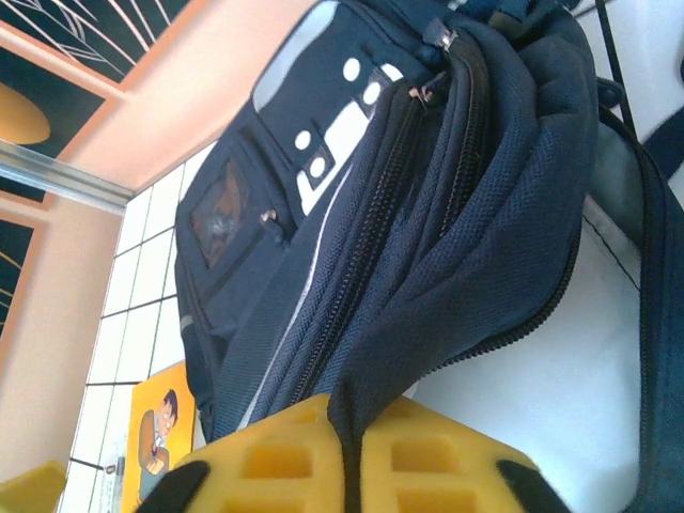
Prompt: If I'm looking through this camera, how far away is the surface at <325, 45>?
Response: about 31.4cm

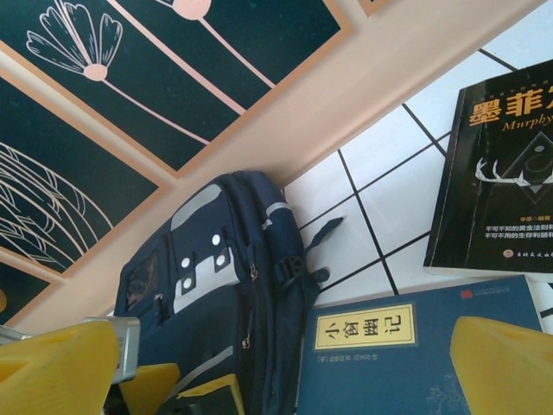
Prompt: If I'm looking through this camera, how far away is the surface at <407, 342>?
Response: about 25.6cm

